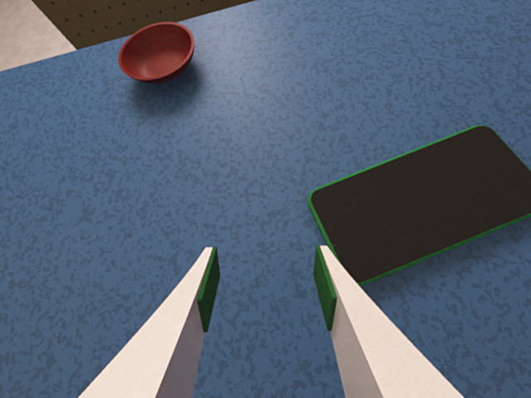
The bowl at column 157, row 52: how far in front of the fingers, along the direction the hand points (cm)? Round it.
Approx. 22 cm.
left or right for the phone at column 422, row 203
right
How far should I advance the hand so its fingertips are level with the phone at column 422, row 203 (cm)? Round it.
Close to 7 cm.
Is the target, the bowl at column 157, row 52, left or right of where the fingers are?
Left, judging by the image.
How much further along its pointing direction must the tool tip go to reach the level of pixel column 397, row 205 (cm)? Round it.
7 cm from the fingertips.
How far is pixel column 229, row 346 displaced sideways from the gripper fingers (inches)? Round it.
1 in to the left to line up with pixel column 229, row 346.
